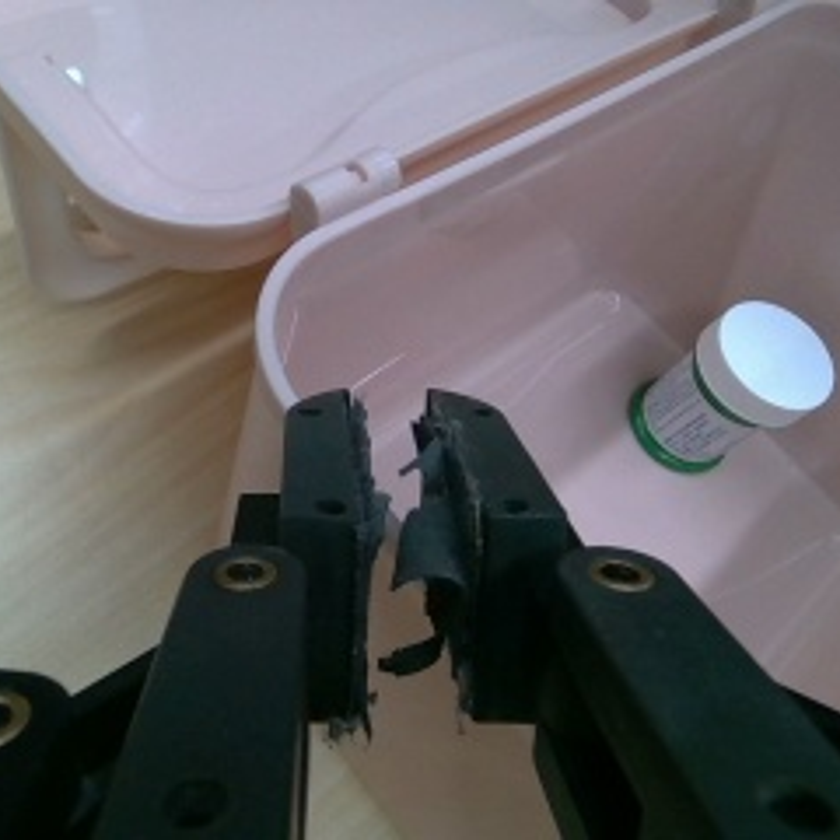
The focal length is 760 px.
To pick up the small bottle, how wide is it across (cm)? 3.2 centimeters
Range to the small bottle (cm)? 23.5 centimeters
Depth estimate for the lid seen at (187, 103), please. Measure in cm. 18.4 centimeters
